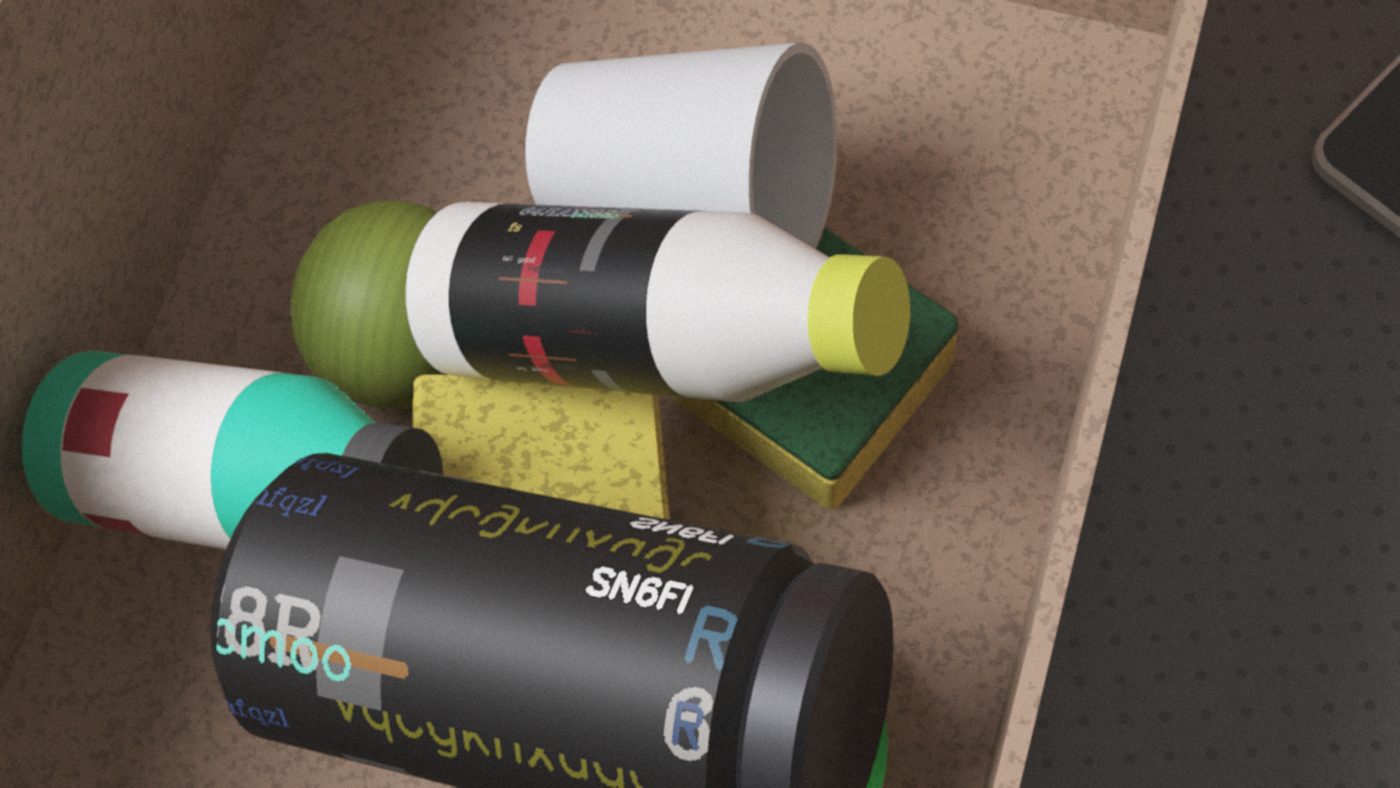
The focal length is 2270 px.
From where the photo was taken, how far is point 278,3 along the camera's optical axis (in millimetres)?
764

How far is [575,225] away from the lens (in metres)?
0.606

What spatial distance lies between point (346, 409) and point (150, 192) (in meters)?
0.132

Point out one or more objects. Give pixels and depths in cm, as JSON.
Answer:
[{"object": "bottle", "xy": [645, 301], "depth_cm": 58.3}, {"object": "cup", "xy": [691, 135], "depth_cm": 64.1}]

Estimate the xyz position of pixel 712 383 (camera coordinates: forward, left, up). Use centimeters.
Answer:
(58.5, -0.3, 0.3)

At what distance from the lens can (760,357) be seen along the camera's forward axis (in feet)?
1.894

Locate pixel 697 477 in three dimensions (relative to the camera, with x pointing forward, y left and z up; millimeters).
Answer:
(699, 1, -26)

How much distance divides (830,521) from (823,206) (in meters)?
0.096

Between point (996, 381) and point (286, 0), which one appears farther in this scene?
point (286, 0)

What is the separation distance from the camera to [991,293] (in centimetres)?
71.8

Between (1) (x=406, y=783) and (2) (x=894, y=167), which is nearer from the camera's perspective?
(1) (x=406, y=783)

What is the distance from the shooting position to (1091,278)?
718 mm

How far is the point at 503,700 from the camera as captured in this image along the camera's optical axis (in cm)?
49.9

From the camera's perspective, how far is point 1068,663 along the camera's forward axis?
0.674 metres

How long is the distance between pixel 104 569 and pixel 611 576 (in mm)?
256

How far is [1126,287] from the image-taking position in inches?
21.01

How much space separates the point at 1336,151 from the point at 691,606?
0.336 m

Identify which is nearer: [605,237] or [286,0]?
[605,237]
